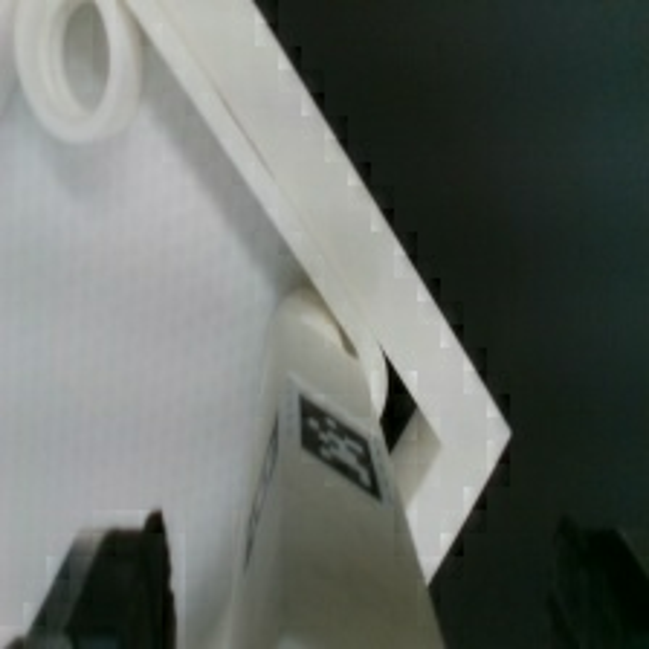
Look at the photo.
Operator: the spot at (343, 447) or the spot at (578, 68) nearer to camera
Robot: spot at (343, 447)
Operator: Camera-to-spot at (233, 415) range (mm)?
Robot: 203
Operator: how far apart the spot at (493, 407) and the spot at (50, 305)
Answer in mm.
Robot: 183
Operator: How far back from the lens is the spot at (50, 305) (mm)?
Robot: 189
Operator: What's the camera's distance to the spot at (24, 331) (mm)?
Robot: 189
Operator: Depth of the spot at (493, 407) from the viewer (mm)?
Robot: 187
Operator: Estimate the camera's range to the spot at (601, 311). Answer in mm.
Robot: 214
